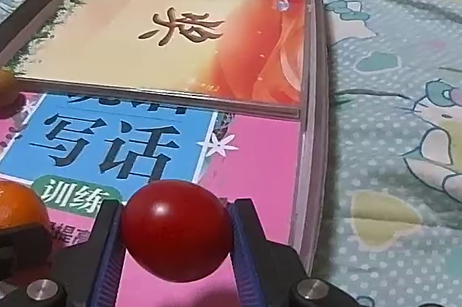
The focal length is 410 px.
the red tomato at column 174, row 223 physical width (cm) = 3.0
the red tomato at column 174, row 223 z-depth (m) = 0.103
